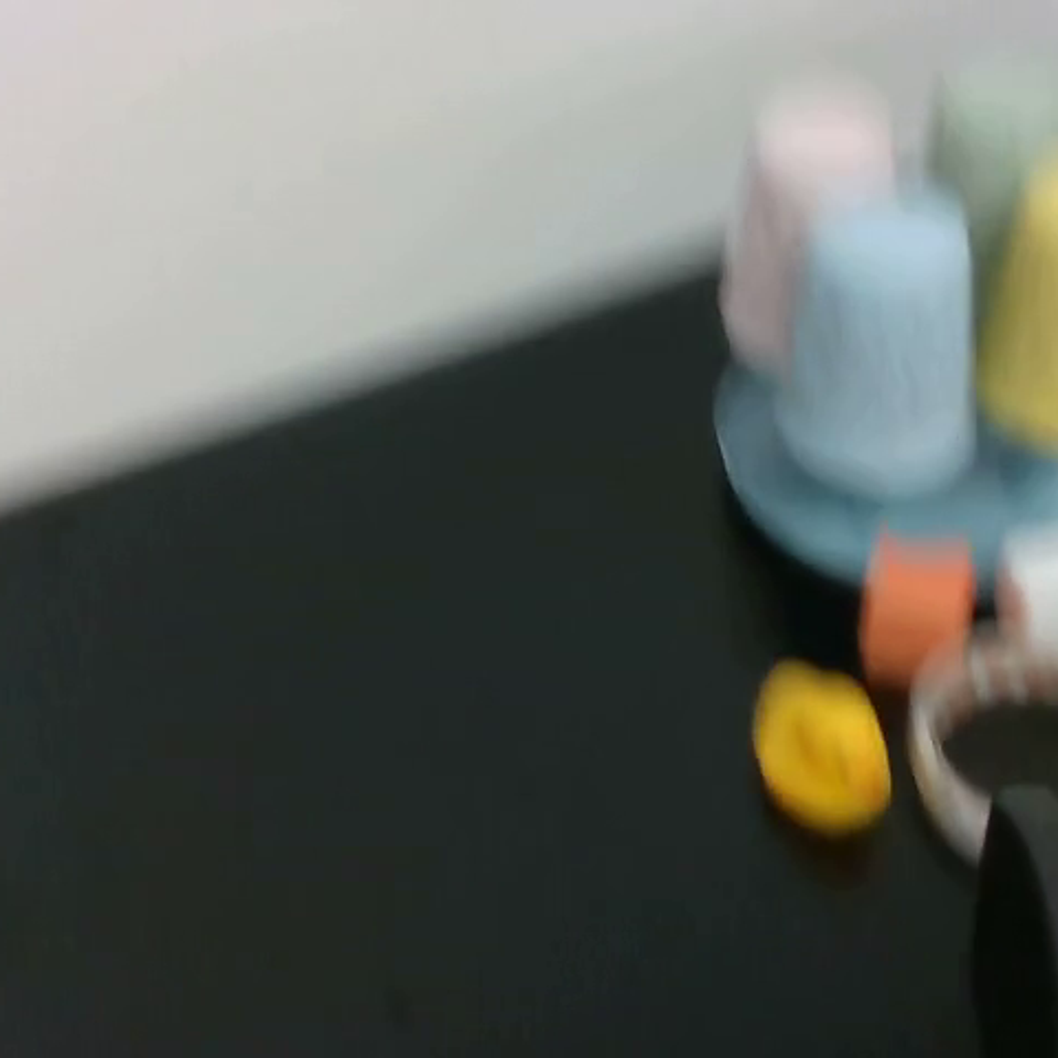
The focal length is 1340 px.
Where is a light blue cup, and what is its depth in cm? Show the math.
Pixel: (876, 419)
Endpoints: (868, 203), (877, 496)
Size in the image = √((877 - 868)² + (496 - 203)²) = 293 px
Physical size ≈ 11.5 cm
Distance = focal length × physical size / size in the image = 1340 × 11.5 / 293 = 52.6 cm
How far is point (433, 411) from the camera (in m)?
0.68
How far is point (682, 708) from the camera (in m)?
0.53
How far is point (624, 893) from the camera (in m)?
0.47
